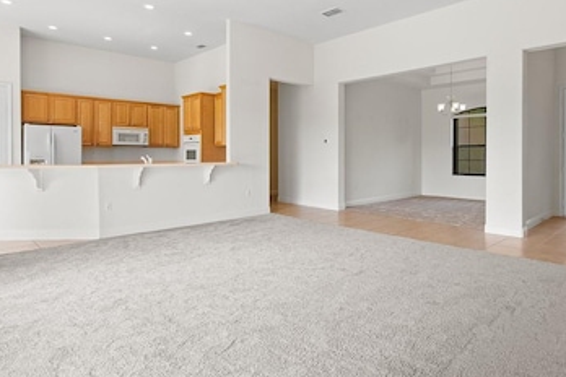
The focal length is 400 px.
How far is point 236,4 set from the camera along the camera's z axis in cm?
560

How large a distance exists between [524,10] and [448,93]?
180 inches

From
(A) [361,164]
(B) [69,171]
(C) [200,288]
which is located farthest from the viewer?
(A) [361,164]

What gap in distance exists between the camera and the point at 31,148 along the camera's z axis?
7555mm

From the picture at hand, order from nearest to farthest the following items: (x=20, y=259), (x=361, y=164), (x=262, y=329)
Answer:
(x=262, y=329), (x=20, y=259), (x=361, y=164)

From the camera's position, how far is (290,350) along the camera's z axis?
225 cm

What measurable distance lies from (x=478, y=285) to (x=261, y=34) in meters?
5.38

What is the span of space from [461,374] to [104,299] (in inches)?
98.3

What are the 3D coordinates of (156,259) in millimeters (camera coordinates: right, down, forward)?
(-1195, 672, 4358)

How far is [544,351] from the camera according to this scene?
2005mm

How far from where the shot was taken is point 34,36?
791 centimetres

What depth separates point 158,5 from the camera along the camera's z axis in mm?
5834

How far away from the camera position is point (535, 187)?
5366 millimetres

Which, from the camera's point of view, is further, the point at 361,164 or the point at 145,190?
the point at 361,164

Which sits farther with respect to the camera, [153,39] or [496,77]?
[153,39]

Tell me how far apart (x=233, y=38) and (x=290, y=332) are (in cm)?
518

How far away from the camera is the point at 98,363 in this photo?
228 cm

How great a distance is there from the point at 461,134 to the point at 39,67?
28.5ft

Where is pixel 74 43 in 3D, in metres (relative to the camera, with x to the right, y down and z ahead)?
(-3.93, -2.90, 8.27)

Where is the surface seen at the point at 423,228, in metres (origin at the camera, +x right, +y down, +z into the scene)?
(2.04, 0.54, 5.47)

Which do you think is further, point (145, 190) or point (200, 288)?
point (145, 190)

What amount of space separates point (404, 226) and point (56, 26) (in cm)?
663

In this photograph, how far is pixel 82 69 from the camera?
337 inches
